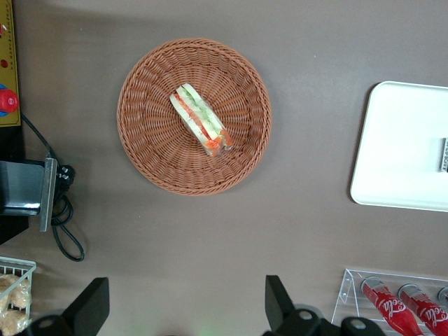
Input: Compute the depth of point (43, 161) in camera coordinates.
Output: ~58.0 cm
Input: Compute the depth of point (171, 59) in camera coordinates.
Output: ~51.2 cm
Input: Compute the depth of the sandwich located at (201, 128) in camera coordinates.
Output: ~46.1 cm
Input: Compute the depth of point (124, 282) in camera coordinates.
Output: ~64.8 cm
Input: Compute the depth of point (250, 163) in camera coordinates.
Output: ~53.5 cm
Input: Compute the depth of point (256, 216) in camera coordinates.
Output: ~61.6 cm
